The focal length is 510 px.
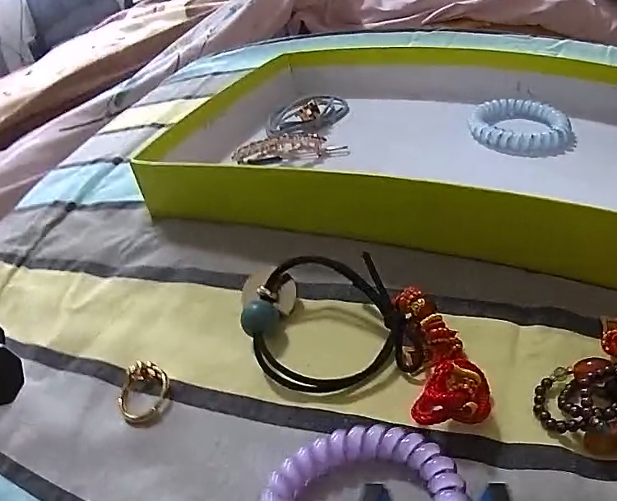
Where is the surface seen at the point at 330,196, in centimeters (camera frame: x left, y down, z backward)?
(-0.8, -2.1, -19.2)

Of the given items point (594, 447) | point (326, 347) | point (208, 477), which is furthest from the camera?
point (326, 347)

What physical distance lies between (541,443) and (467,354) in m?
0.04

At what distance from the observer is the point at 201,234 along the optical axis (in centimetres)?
23.7

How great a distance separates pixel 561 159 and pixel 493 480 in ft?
0.54

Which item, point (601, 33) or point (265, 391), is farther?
point (601, 33)

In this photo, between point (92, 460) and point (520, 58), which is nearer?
point (92, 460)

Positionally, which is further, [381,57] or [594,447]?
[381,57]

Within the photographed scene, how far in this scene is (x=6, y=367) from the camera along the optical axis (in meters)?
0.14

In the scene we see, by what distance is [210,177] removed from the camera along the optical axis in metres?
0.22

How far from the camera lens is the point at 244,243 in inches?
8.70

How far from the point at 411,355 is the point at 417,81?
0.683 feet

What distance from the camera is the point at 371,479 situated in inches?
4.86

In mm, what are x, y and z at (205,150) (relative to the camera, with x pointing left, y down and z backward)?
(62, -60, -291)

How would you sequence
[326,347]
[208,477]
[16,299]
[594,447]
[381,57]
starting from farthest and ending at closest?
1. [381,57]
2. [16,299]
3. [326,347]
4. [208,477]
5. [594,447]

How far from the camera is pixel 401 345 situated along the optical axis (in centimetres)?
15.3

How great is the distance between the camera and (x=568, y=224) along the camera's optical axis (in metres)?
0.14

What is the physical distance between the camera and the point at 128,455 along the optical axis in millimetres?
151

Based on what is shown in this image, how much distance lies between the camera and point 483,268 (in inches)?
6.87

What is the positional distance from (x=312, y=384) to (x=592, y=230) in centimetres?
10.0

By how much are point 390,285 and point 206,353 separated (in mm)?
70

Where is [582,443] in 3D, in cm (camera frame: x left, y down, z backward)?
(-7.2, 5.0, -11.3)

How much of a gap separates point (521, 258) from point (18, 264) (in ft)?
0.90
